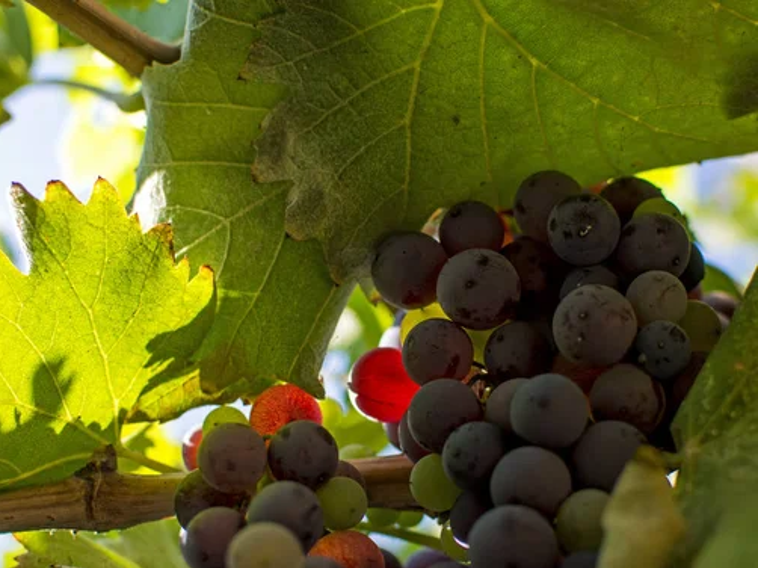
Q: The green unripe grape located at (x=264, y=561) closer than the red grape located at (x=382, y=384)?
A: Yes
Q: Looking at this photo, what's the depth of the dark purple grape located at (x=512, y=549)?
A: Approximately 24.9 cm.
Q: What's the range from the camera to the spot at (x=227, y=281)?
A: Close to 34.6 cm.
